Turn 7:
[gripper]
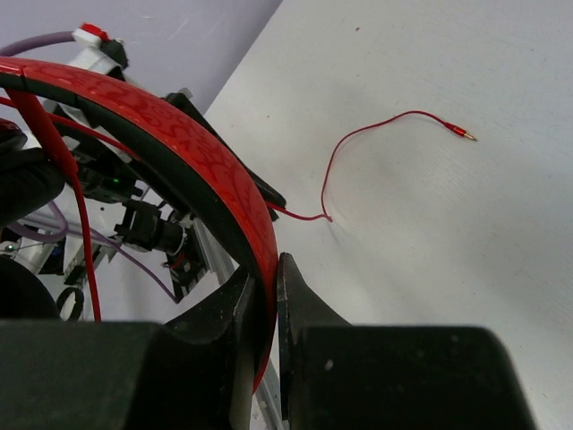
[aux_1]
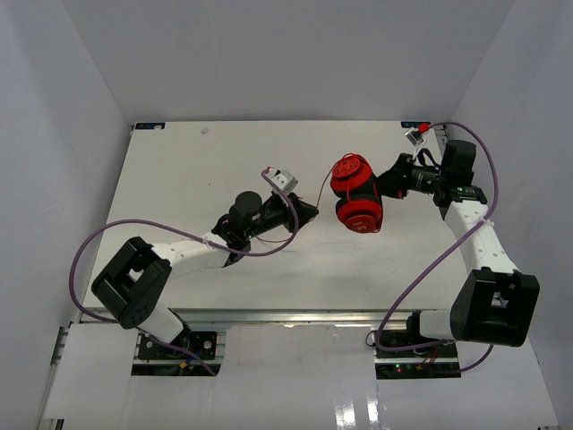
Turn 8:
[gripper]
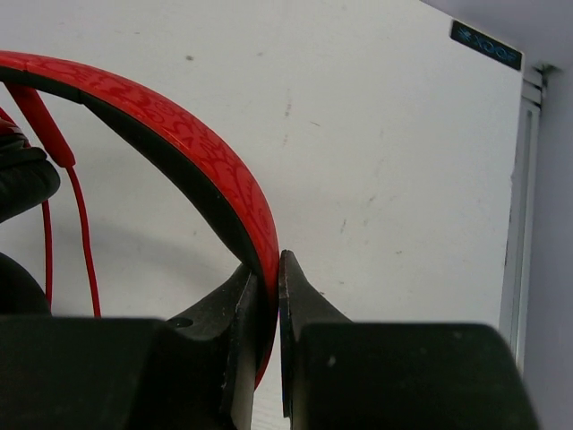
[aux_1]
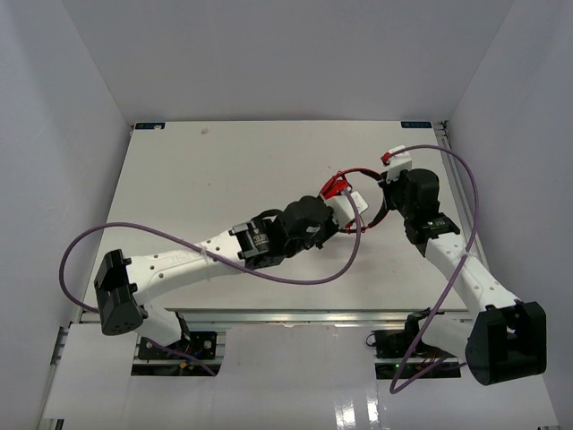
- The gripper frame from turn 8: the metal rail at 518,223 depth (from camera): 16 inches
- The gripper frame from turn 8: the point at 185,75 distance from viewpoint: 14 inches
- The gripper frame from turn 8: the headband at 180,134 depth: 4 inches
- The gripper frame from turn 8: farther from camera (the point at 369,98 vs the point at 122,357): the point at 369,98
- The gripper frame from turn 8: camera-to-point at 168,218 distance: 12 inches
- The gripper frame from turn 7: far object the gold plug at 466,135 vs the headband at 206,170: the gold plug
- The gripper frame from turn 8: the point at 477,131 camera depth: 16 inches
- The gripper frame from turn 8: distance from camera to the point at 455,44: 17 inches
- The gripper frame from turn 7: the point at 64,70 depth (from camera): 4 inches
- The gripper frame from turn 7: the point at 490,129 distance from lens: 14 inches
